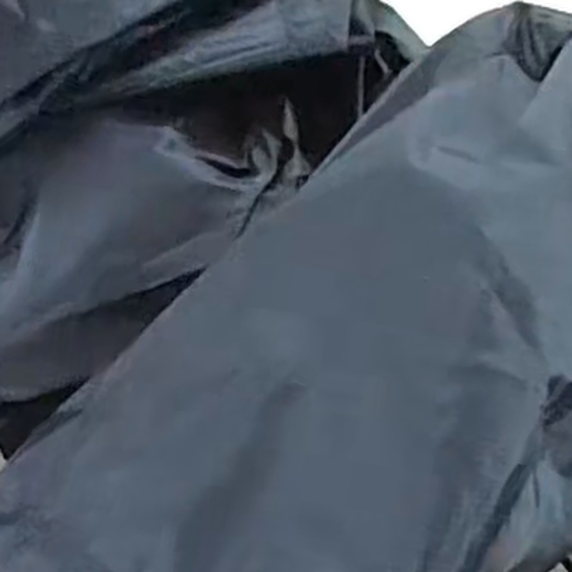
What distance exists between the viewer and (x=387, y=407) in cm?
33.8

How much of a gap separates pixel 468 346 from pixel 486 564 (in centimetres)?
8.4

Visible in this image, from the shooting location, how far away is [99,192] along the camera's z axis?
52.5 centimetres

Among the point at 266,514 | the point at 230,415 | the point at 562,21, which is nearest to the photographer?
the point at 266,514

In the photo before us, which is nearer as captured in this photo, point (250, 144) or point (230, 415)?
point (230, 415)

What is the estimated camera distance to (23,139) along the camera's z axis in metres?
0.543

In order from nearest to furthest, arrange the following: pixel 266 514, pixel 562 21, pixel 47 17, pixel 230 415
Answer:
1. pixel 266 514
2. pixel 230 415
3. pixel 562 21
4. pixel 47 17

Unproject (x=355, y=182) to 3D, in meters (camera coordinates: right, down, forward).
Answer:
(0.029, -0.045, 0.405)

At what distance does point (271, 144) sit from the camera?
58.5 cm

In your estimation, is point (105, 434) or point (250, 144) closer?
point (105, 434)

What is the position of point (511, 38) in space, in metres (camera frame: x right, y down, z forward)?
(0.119, -0.131, 0.508)

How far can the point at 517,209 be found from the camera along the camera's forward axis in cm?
39.2

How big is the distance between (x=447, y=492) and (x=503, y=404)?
0.046m

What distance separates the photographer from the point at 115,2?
1.914 ft

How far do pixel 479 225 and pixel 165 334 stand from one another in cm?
14.1

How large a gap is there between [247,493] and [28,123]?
1.060 feet

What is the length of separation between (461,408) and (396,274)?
0.066 meters

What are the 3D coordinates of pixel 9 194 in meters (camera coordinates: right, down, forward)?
(-0.168, -0.056, 0.523)

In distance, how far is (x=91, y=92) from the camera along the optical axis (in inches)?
22.40

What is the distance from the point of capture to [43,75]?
1.828ft

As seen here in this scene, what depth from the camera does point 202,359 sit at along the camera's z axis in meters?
0.376

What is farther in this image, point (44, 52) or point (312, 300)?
point (44, 52)

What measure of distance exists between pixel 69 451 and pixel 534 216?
0.223 meters
